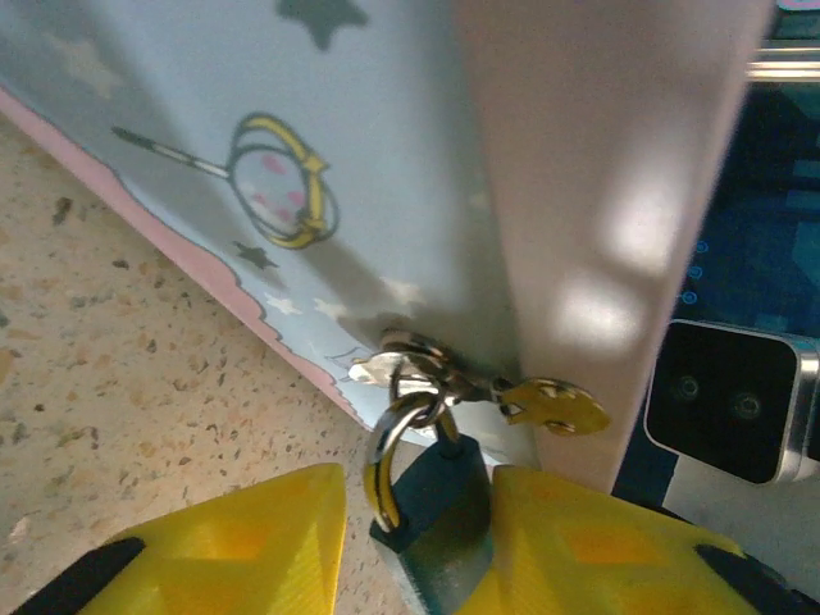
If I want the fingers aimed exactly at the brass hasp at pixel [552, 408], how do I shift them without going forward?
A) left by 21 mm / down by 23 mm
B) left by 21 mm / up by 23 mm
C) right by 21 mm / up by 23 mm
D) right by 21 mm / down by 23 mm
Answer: C) right by 21 mm / up by 23 mm
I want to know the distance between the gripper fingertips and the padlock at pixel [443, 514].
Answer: 11 mm.
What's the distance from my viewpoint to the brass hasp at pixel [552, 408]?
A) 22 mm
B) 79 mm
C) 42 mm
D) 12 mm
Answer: B) 79 mm
